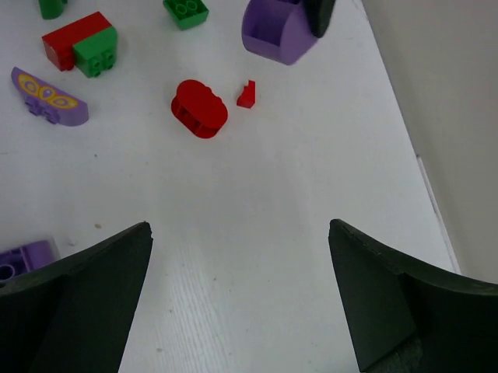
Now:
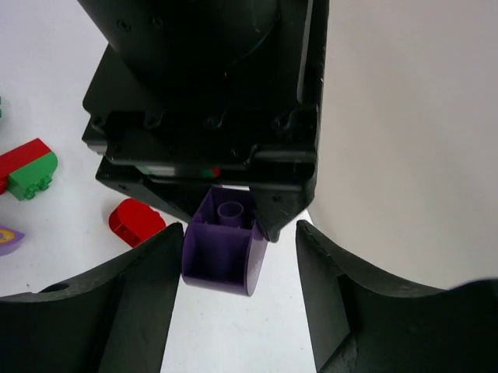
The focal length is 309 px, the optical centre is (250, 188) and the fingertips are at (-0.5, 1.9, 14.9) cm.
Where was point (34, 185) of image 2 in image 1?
[95, 57]
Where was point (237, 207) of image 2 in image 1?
out of view
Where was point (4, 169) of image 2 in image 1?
[67, 40]
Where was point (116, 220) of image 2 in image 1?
[176, 102]
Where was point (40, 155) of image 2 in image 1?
[101, 28]
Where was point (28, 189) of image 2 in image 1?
[90, 62]
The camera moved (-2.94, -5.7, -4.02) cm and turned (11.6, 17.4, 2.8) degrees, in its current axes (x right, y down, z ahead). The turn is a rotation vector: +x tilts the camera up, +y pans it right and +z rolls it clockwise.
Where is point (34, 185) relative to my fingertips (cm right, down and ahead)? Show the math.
Same point in image 1: (95, 57)
Lens distortion: small
With the camera's turn undone = (95, 57) rotated by (-11.6, -17.4, -2.8) degrees = (-37, 116)
Parallax in x = -37 - 34 = -71 px
Pixels from centre = -37 - 250 = -287 px
Depth = (focal length × move right - pixels from centre × move ahead) / parallax = (309 × (-2.94) - (-287) × (-4.02)) / (-71) = (-908.46 - 1153.74) / (-71) = -2062.2 / (-71) = 29.0 cm
Right of the camera ≈ -20.6 cm
Down from the camera ≈ -0.3 cm
From the fingertips = (right, down, depth) - fingertips = (-20.6, -0.3, 29.0) - (-0.5, 1.9, 14.9) = (-20.1, -2.2, 14.1) cm
Between the fingers? no
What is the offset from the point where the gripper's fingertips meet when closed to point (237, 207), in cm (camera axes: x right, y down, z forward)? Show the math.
Same point in image 1: out of view, so can't triangulate
Depth ≈ 16.0 cm
Right of the camera = (x - centre x) × depth / focal length = (237 - 250) × 16.0 / 309 = -0.7 cm
Down from the camera = (y - centre y) × depth / focal length = (207 - 188) × 16.0 / 309 = 1.0 cm
From the fingertips = (right, down, depth) - fingertips = (-0.7, 1.0, 16.0) - (-0.5, 1.9, 14.9) = (-0.2, -0.9, 1.1) cm
Between the fingers? maybe
